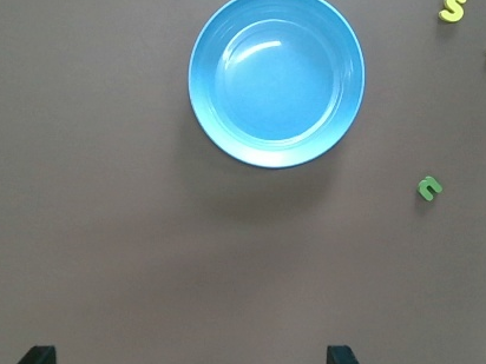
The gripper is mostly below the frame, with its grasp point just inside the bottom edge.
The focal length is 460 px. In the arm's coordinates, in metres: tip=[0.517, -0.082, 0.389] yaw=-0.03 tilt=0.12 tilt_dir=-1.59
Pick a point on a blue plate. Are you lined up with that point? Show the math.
Blue plate: pixel (277, 66)
Going straight down, the gripper lands at: (212, 166)
Gap right in the image ≈ 0.078 m
Gap up in the image ≈ 0.114 m
Image right, in the arm's axes = (cos(yaw), sin(yaw)) = (cos(-0.03), sin(-0.03)) = (1.000, -0.030)
Image up, in the arm's axes = (-sin(yaw), cos(yaw)) = (0.030, 1.000)
Move = gap right × image right + gap up × image up = 0.078 × (1.000, -0.030) + 0.114 × (0.030, 1.000) = (0.081, 0.112) m
Goal = tip + move = (0.517, -0.082) + (0.081, 0.112) = (0.598, 0.030) m
Distance to move = √(0.081² + 0.112²) = 0.138 m
Lined up (within 0.02 m)? 0.138 ≥ 0.02, so no
